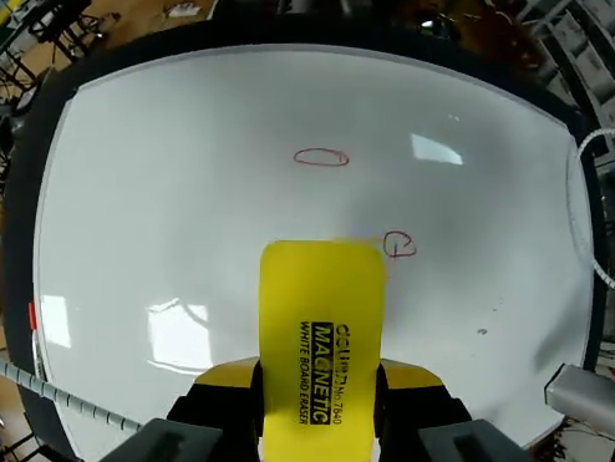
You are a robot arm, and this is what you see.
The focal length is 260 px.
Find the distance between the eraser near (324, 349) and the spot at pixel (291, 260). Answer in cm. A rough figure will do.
3
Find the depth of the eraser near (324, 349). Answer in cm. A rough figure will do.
9
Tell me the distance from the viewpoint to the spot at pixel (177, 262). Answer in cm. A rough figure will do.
22
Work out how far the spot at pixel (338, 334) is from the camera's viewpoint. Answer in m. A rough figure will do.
0.09
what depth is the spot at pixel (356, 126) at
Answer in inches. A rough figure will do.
10
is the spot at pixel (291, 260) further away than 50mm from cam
Yes.
